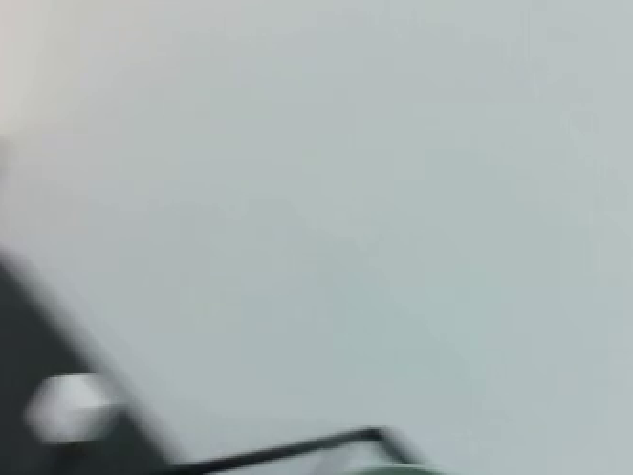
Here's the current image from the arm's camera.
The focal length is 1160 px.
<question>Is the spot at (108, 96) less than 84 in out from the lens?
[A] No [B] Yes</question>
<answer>B</answer>
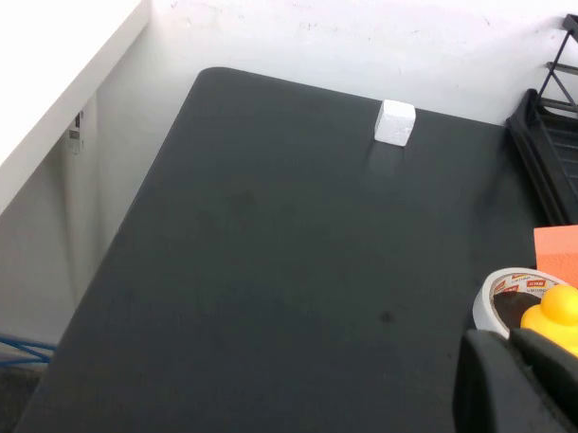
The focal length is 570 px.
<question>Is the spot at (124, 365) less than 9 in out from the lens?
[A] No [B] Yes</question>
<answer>A</answer>
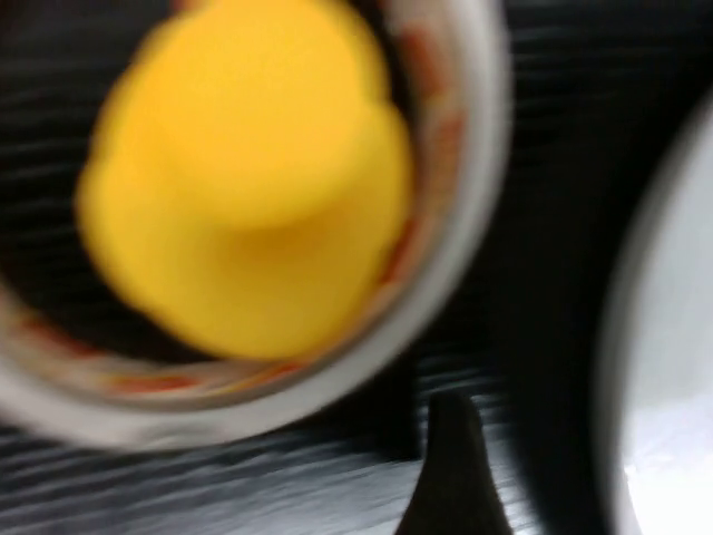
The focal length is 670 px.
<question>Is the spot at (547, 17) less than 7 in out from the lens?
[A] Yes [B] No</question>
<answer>A</answer>
